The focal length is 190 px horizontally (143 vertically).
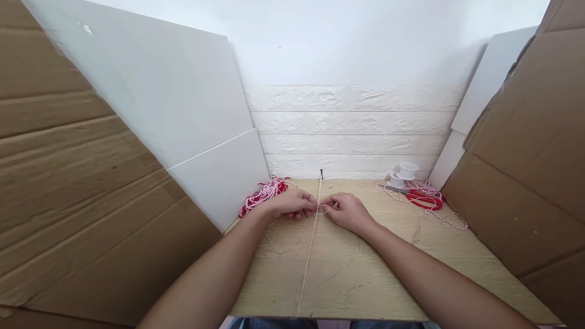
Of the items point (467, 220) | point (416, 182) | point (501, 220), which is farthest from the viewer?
point (416, 182)

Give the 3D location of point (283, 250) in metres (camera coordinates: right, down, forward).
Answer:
(-0.016, 0.218, 0.373)

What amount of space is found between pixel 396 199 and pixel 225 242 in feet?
1.303

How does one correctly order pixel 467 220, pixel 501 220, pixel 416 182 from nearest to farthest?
pixel 501 220 < pixel 467 220 < pixel 416 182

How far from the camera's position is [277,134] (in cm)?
51.4

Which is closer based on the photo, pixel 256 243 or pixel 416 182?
pixel 256 243

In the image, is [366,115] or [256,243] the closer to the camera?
[256,243]

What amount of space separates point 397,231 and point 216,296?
33.4 cm

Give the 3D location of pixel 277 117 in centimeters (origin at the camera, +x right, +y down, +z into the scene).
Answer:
(-3.4, -15.2, 48.0)

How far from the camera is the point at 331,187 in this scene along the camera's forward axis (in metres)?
0.542

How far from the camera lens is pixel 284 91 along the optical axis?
16.78 inches

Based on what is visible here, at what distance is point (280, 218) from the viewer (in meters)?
0.451

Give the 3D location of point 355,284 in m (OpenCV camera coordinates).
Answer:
(0.101, 0.255, 0.289)

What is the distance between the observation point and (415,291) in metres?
0.239

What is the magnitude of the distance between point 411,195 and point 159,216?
0.516m

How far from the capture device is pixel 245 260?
0.331 meters

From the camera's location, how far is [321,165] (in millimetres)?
556

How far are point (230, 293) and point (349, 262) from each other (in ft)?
0.620

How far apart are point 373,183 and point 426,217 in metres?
0.185

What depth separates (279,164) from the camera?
585mm

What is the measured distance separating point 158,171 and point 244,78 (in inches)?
12.02

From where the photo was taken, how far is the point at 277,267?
1.126ft

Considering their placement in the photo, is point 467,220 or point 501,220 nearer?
point 501,220
